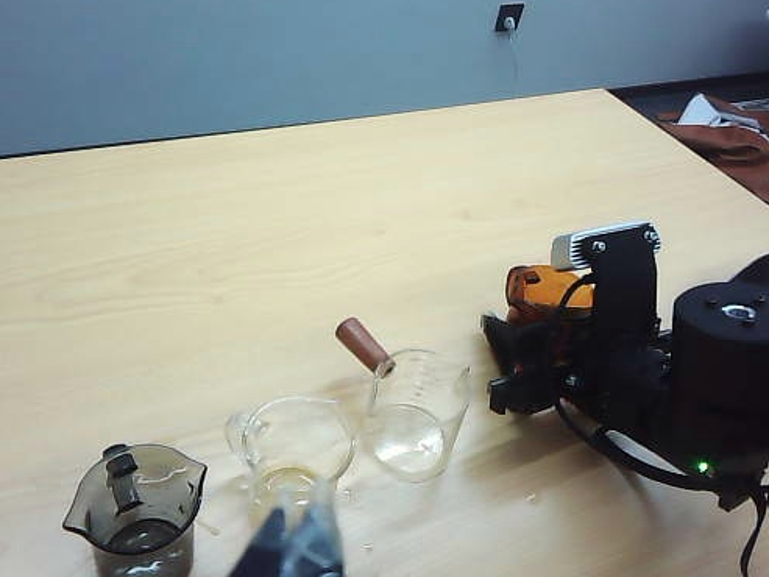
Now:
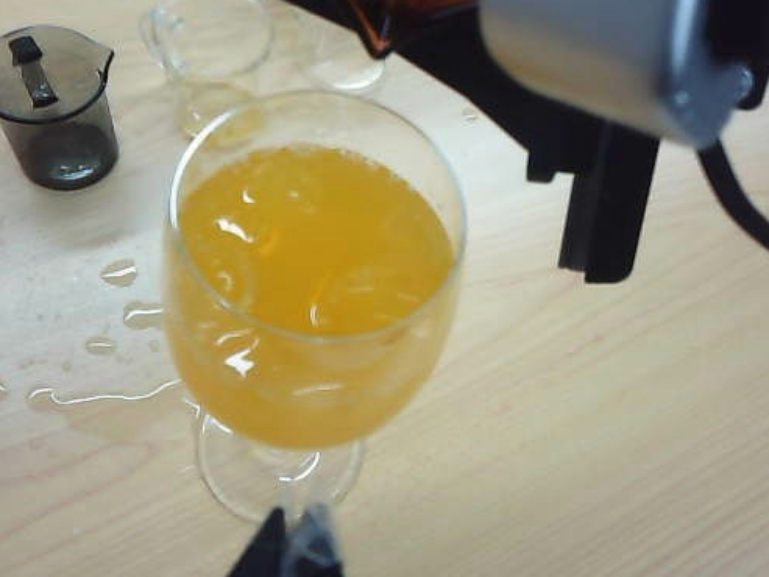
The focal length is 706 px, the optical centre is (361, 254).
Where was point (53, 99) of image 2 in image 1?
[138, 502]
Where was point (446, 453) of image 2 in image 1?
out of view
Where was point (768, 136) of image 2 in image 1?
out of view
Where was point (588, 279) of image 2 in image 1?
moved
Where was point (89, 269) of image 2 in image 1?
out of view
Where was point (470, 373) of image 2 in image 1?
out of view
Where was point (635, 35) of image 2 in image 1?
out of view
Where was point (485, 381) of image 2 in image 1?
out of view
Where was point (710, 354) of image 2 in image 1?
out of view
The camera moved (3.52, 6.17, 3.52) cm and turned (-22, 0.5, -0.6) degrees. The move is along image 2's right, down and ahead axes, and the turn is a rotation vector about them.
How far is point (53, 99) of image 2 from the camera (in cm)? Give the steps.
Match in image 1: (138, 502)
Lens distortion: small
Without the rotation = (138, 502) rotated by (22, -0.5, 0.6) degrees = (143, 219)
Parallax in y = 219 − 99 = 120 px
Pixels from centre = 219 − 254 = -35 px
Depth = (focal length × move down − pixels from centre × move ahead) / parallax = (706 × 6.17 − (-35) × 3.52) / 120 = (4356.02 − (-123.2)) / 120 = 4479.22 / 120 = 37.3 cm
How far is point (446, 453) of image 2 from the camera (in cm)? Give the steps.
Match in image 1: out of view, so can't triangulate
Depth by eye ≈ 33.2 cm
